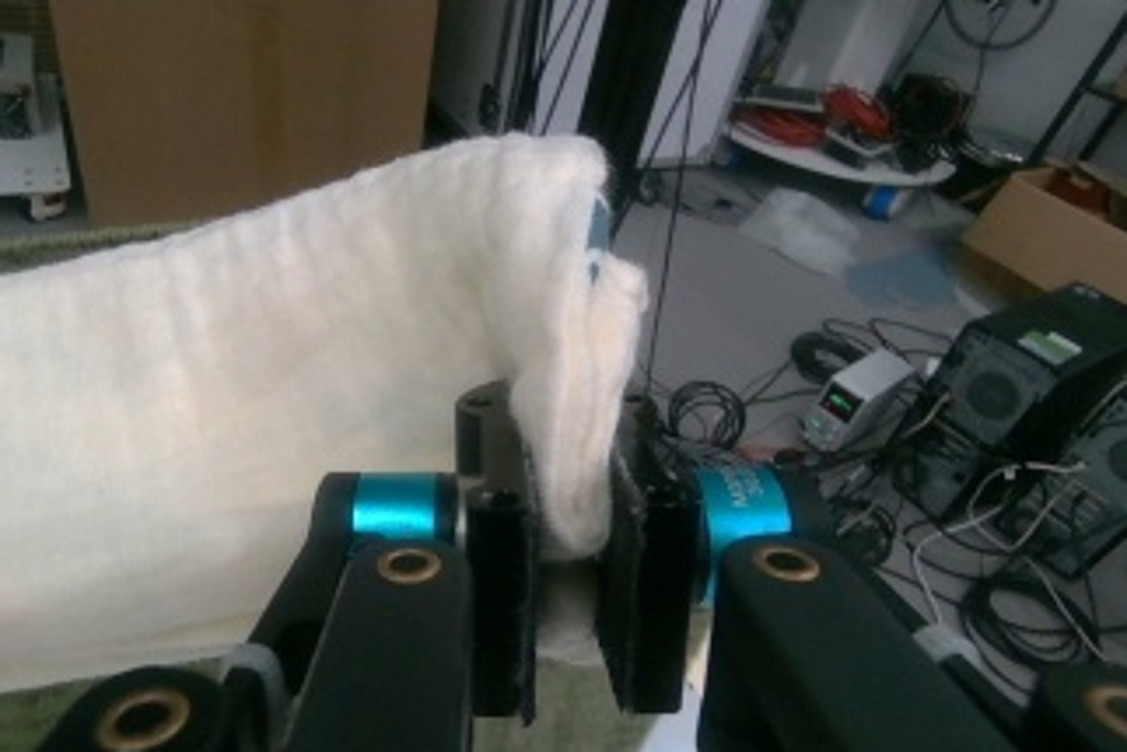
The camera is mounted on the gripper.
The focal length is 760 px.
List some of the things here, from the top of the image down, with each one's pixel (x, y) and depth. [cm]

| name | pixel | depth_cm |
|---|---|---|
| white electronic device | [796, 99] | 248.6 |
| red cable | [848, 106] | 239.8 |
| brown cardboard box | [180, 110] | 161.4 |
| red cable | [771, 124] | 248.9 |
| white wheeled base | [887, 190] | 244.5 |
| white electronic device | [859, 393] | 141.8 |

